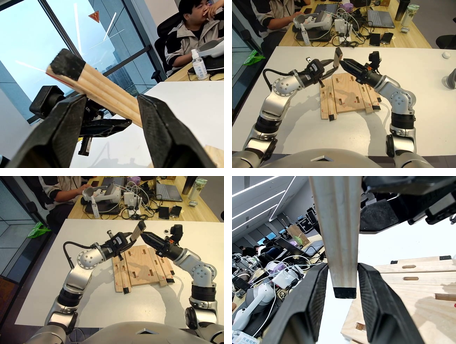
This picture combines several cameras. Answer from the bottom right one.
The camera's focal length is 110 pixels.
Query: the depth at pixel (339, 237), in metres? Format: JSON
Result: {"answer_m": 0.080}
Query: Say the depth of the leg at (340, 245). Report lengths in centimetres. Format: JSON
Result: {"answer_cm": 8.5}
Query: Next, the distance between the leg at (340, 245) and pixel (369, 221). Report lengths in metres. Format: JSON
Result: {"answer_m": 0.042}
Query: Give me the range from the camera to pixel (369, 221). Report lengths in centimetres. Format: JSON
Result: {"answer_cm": 10.4}
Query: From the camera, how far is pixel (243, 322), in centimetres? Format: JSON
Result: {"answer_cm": 47.7}
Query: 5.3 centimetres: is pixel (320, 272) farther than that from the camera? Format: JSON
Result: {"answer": true}
